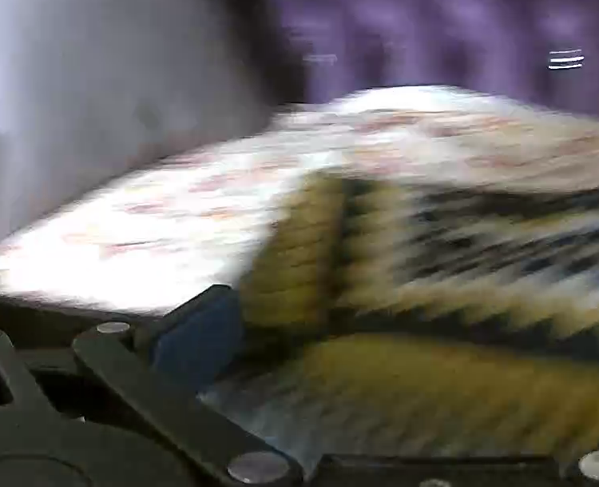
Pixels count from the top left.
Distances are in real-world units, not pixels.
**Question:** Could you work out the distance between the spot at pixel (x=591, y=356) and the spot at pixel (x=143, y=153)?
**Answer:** It's about 49.1 cm.

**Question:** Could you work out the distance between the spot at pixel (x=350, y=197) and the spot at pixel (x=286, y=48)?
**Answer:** It's about 39.9 cm.

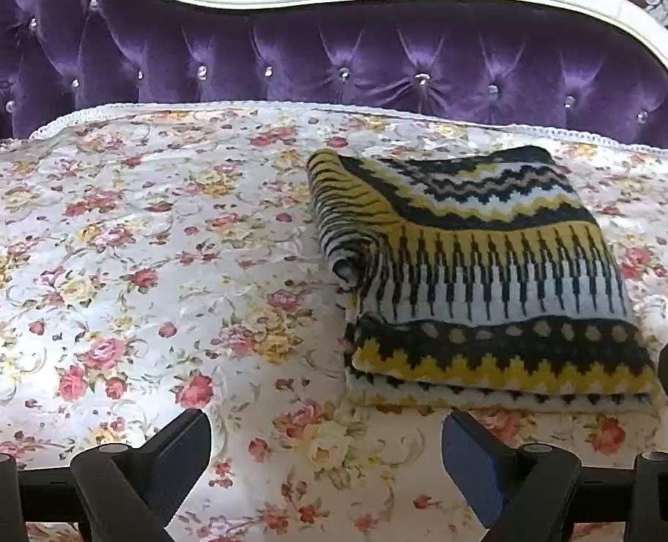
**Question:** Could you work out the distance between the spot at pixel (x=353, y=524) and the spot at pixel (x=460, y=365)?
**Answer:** It's about 9.9 cm.

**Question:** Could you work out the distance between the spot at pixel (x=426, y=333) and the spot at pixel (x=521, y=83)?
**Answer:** It's about 45.3 cm.

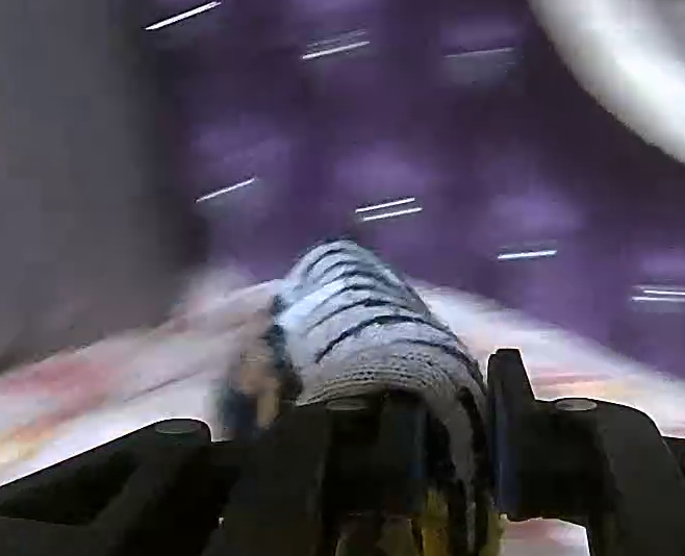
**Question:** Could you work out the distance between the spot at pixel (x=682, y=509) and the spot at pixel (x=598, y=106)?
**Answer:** It's about 43.3 cm.

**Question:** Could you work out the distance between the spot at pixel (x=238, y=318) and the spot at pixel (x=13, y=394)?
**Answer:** It's about 15.6 cm.

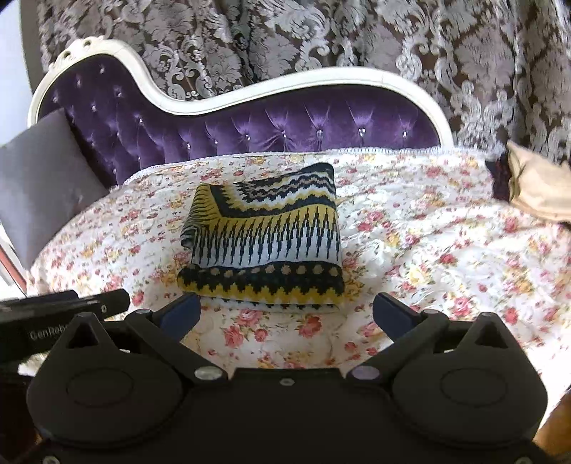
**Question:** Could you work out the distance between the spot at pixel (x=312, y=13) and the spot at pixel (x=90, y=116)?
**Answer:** It's about 72.0 cm.

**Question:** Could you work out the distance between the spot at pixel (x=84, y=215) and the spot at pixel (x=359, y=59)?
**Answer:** It's about 83.7 cm.

